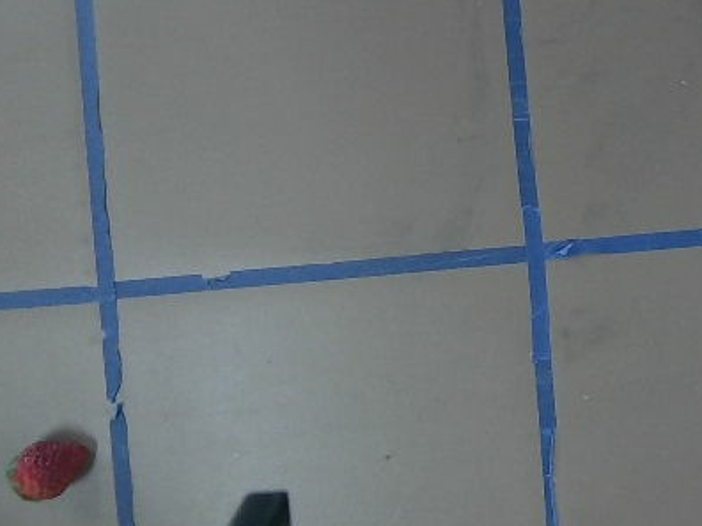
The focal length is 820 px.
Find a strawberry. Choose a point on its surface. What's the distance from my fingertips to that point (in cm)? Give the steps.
Where the fingertips would meet: pixel (536, 506), depth ~ 16.0 cm
Strawberry: pixel (48, 464), depth ~ 44.0 cm
Forward = object depth - fingertip depth = 44.0 - 16.0 = 28.0 cm
Right of the fingertips ~ -24.0 cm
Down from the fingertips ~ 7.9 cm
Distance = sqrt(forward**2 + right**2 + down**2) = sqrt(28.0**2 + (-24.0)**2 + 7.9**2) = 37.7 cm
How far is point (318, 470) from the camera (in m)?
0.466
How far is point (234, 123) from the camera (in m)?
0.464
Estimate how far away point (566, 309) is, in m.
0.467
